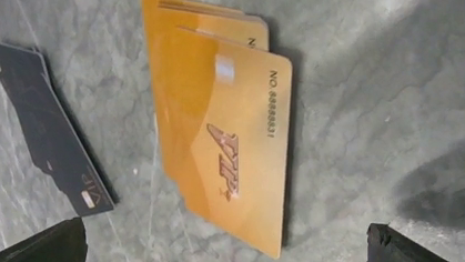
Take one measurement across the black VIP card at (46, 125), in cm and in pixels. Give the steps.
True span ≈ 11.1 cm
Endpoints: (7, 44), (89, 214)
Span in the image = √((89 - 7)² + (214 - 44)²) = 189 px
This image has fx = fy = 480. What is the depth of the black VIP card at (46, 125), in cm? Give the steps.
Depth = focal length · true span / span in the image = 480 · 11.1 / 189 = 28.2 cm
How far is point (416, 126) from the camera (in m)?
0.136
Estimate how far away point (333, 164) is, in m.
0.163
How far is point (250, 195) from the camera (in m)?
0.192
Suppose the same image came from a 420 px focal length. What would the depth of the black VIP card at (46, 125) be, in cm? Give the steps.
Depth = focal length · true span / span in the image = 420 · 11.1 / 189 = 24.7 cm
